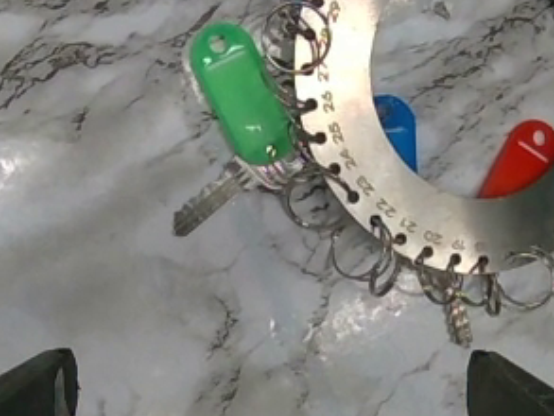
1. How distant is pixel (295, 178) from pixel (36, 386)? Report lengths in centimeters.
~14.0 cm
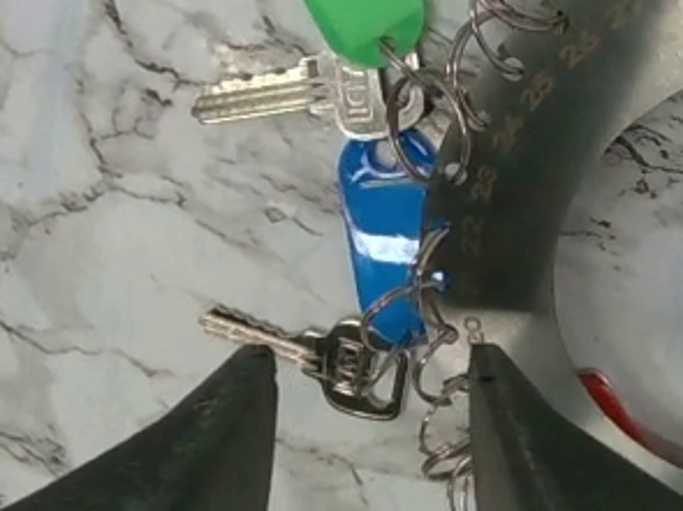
2. How distant is pixel (404, 327) from pixel (79, 239)? Report lengths in centimeters.
~8.8 cm
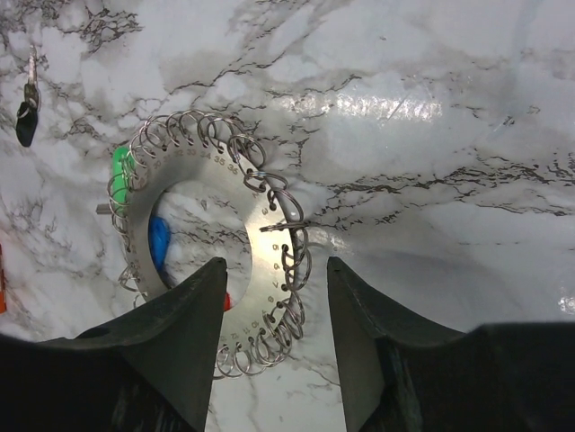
3. How distant is pixel (94, 269) from pixel (117, 302)? Report lengths in centimeters.
~3.8 cm
